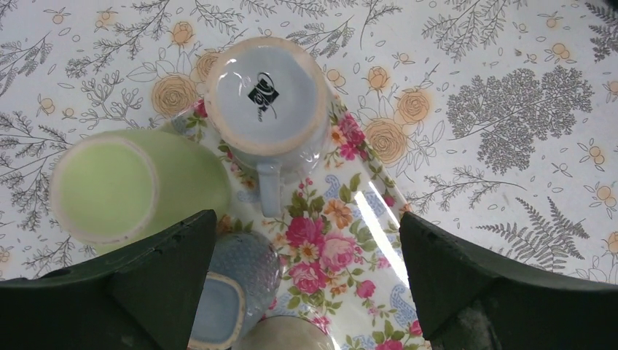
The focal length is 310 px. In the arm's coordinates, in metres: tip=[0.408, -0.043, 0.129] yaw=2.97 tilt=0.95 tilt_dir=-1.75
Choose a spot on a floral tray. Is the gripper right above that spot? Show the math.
Floral tray: pixel (333, 235)
Spot straight below the gripper: (305, 212)
Offset right in the image ≈ 0.024 m
Offset up in the image ≈ -0.019 m
Image right, in the arm's axes = (cos(yaw), sin(yaw)) = (cos(2.97), sin(2.97)) = (-0.985, 0.171)
Image up, in the arm's axes = (-sin(yaw), cos(yaw)) = (-0.171, -0.985)
Move = offset right · image right + offset up · image up = 0.024 · (-0.985, 0.171) + (-0.019) · (-0.171, -0.985) = (-0.020, 0.023) m
Goal = tip + move = (0.408, -0.043) + (-0.020, 0.023) = (0.388, -0.020) m
Length of the move = √((-0.020)² + 0.023²) = 0.030 m
Lined up (within 0.02 m)? 0.030 ≥ 0.02, so no
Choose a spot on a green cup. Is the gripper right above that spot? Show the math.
Green cup: pixel (138, 178)
Spot straight below the gripper: (305, 212)
Offset right in the image ≈ -0.085 m
Offset up in the image ≈ 0.019 m
Image right, in the arm's axes = (cos(yaw), sin(yaw)) = (cos(2.97), sin(2.97)) = (-0.985, 0.171)
Image up, in the arm's axes = (-sin(yaw), cos(yaw)) = (-0.171, -0.985)
Move = offset right · image right + offset up · image up = -0.085 · (-0.985, 0.171) + 0.019 · (-0.171, -0.985) = (0.080, -0.033) m
Goal = tip + move = (0.408, -0.043) + (0.080, -0.033) = (0.488, -0.076) m
Length of the move = √(0.080² + (-0.033)²) = 0.087 m
Lined up (within 0.02 m)? 0.087 ≥ 0.02, so no
